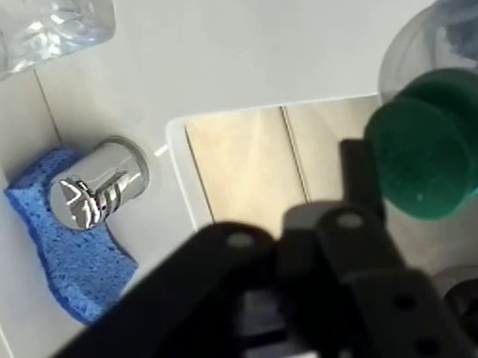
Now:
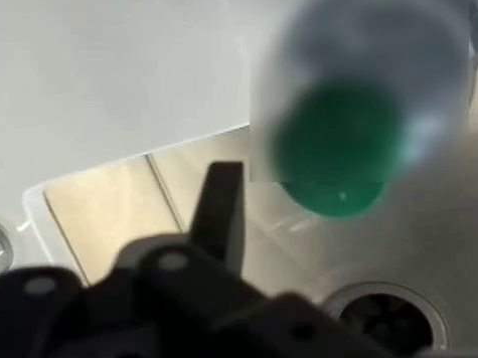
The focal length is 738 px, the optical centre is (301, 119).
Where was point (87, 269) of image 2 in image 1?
[215, 202]
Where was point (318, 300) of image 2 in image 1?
[429, 273]
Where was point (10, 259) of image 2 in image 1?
[148, 185]
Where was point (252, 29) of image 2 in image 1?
out of view
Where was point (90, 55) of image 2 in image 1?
out of view
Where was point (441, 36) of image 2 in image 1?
moved
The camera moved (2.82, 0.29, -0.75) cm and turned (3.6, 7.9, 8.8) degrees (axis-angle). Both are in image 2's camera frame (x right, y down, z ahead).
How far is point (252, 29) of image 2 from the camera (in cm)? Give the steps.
Match in image 1: out of view, so can't triangulate
Estimated depth: about 40.4 cm
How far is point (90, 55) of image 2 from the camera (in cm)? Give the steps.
Match in image 1: out of view, so can't triangulate
Estimated depth: about 43.0 cm
